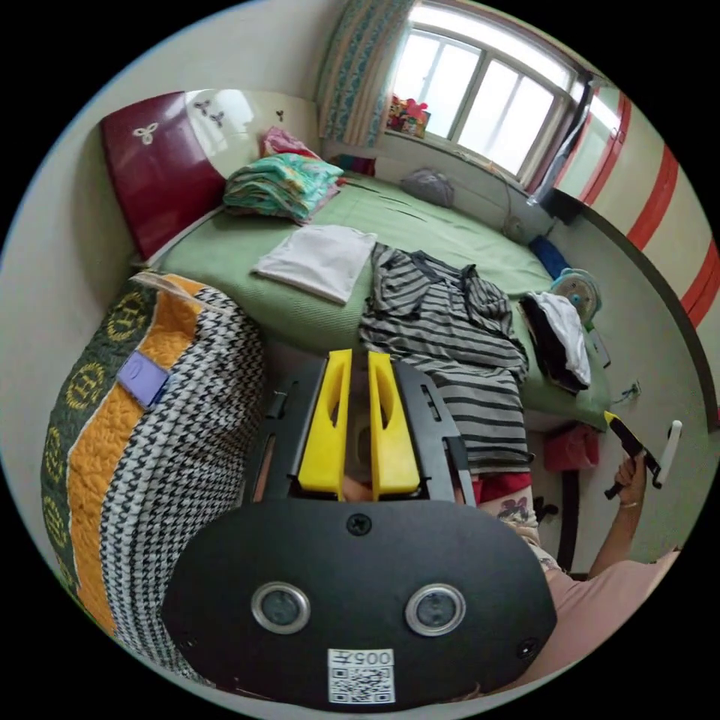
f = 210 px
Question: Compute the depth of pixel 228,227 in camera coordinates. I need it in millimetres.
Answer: It's roughly 588 mm from the lens.

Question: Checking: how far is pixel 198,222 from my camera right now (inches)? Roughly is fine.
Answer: About 20 in from the camera.

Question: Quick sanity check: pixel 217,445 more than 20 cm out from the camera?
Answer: yes

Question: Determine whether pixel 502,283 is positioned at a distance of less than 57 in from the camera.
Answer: yes

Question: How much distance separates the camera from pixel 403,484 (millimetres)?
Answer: 62 mm.

